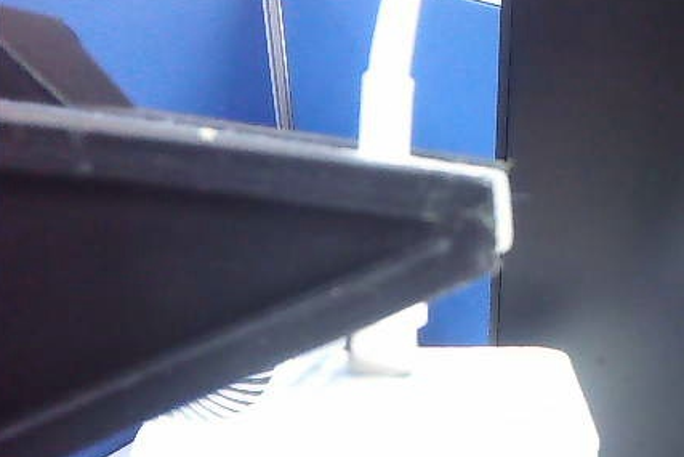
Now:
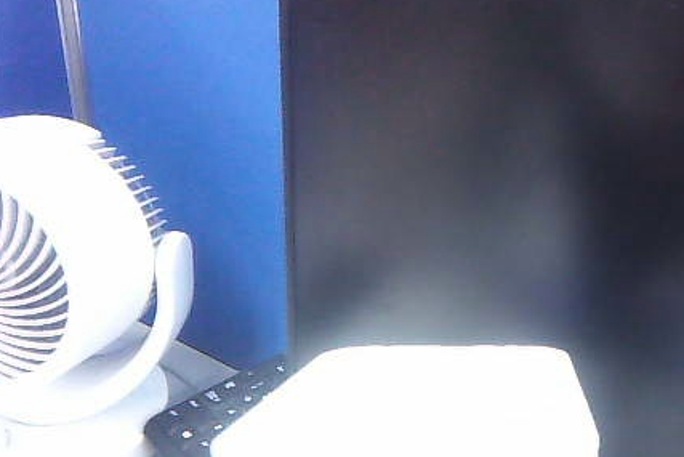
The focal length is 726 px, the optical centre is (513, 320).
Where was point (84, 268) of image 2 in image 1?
hidden
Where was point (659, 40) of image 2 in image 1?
out of view
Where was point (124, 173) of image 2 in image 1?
hidden
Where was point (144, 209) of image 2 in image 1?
hidden
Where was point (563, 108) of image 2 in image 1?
out of view
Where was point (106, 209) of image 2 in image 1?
hidden
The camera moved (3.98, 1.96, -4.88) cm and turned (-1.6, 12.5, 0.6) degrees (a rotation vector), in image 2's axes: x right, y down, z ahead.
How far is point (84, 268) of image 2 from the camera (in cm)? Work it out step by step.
In image 1: hidden, so can't triangulate
Estimated depth ~ 52.8 cm
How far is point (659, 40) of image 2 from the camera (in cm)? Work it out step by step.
In image 1: out of view, so can't triangulate
Estimated depth ~ 31.5 cm
